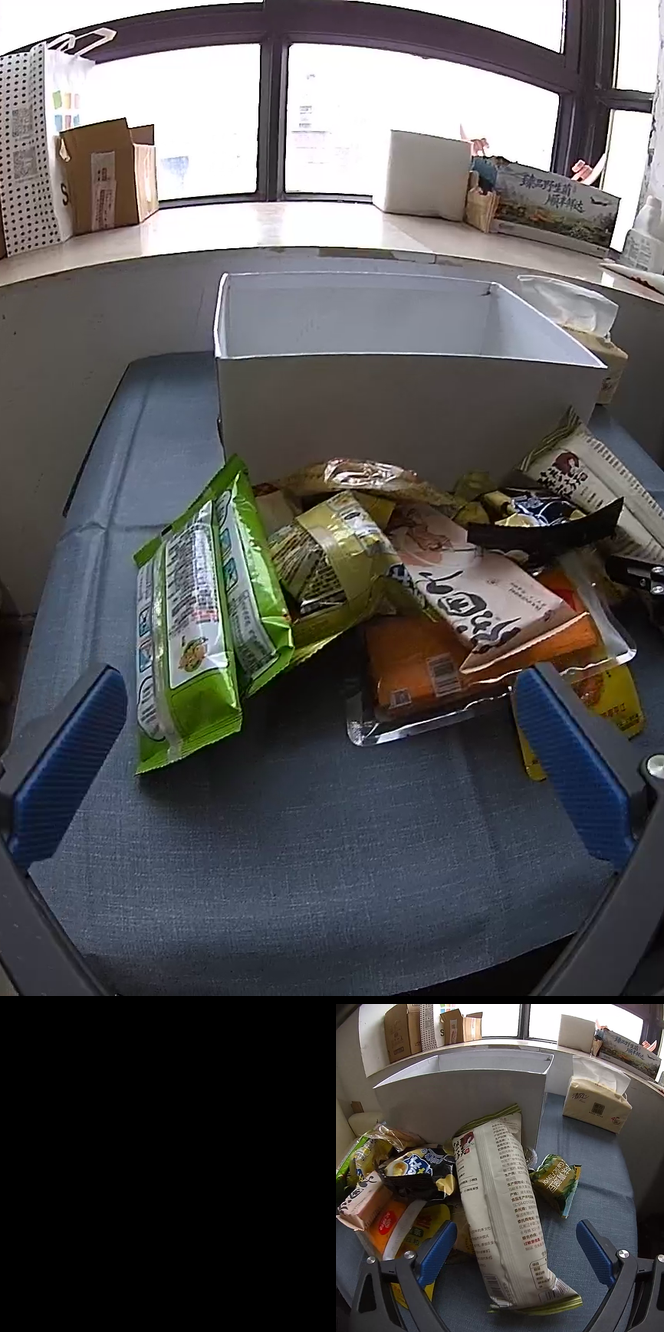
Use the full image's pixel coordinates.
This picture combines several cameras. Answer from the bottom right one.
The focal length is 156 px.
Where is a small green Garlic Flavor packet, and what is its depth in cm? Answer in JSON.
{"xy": [556, 1183], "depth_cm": 15.7}
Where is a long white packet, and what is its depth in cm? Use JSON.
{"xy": [497, 1196], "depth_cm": 10.4}
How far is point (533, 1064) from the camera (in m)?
0.262
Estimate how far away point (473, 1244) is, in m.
0.099
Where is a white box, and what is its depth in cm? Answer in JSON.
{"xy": [467, 1105], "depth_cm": 16.5}
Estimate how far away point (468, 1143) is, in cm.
12.7
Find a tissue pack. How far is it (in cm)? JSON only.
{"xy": [596, 1107], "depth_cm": 25.1}
